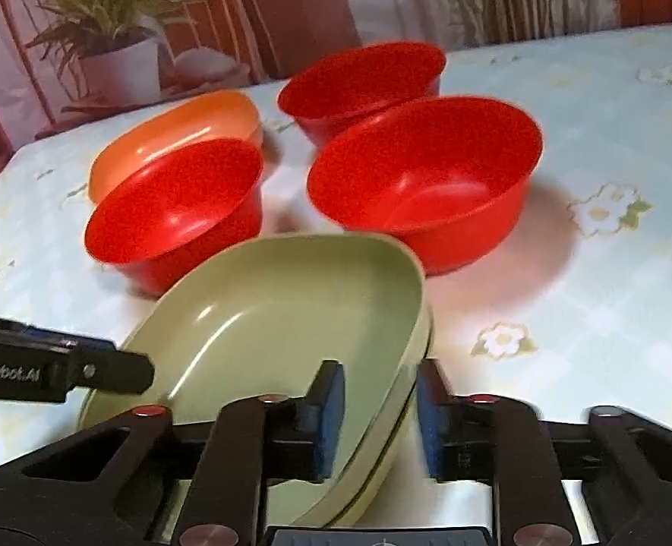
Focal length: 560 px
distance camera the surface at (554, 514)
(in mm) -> 61 mm
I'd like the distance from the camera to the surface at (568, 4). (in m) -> 0.485 m
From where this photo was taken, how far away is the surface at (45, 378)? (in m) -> 0.176 m
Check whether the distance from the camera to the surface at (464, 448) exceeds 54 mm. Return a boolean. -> true
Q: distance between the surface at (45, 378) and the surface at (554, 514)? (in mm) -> 171 mm
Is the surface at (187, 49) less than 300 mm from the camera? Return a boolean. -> false
